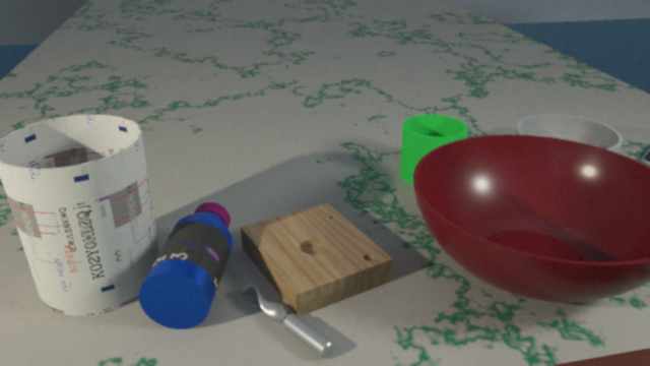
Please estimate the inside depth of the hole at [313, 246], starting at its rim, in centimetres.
0.6cm
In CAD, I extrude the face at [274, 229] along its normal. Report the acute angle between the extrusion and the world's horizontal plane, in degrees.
90°
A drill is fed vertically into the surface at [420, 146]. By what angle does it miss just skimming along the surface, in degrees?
0°
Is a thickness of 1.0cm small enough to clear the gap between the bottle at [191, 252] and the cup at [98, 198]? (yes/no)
No
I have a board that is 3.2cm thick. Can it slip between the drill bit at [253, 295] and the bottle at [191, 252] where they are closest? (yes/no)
No
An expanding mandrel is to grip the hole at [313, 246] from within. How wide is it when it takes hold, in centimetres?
2.1cm
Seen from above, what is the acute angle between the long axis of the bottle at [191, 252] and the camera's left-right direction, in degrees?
87°
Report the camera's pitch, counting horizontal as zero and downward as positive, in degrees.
28°
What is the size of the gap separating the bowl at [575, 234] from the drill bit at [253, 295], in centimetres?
10.1cm
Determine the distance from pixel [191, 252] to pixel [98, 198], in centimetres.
6.8cm
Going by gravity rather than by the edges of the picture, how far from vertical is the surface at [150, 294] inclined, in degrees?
0°
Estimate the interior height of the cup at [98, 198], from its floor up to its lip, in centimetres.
11.0cm
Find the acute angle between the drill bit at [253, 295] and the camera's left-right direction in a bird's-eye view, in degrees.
46°
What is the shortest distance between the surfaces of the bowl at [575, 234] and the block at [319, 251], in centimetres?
3.3cm
